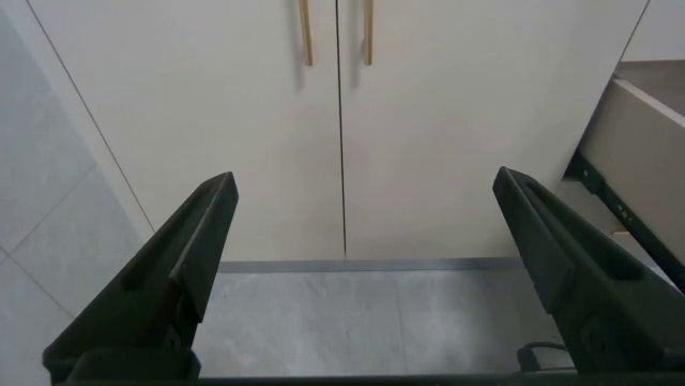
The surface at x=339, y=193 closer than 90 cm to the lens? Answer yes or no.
Yes.
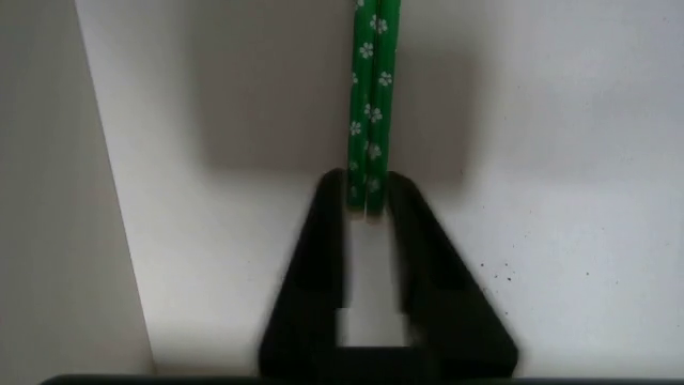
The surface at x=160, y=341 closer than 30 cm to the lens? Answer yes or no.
Yes.
